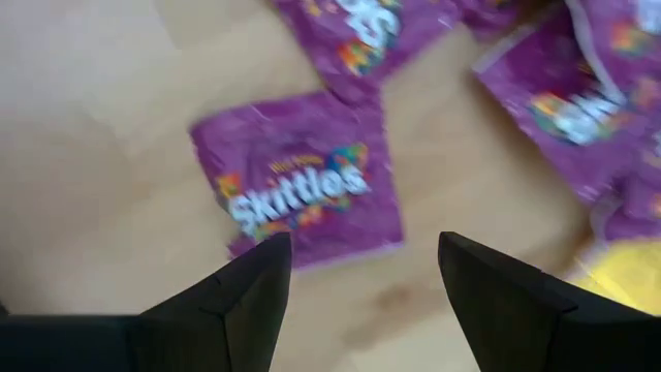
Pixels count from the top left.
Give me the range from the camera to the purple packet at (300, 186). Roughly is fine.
14 cm
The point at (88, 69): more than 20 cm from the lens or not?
No
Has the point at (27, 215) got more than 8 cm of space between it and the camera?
Yes
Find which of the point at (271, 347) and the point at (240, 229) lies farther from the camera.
The point at (240, 229)
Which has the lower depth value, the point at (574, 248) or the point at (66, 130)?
The point at (66, 130)
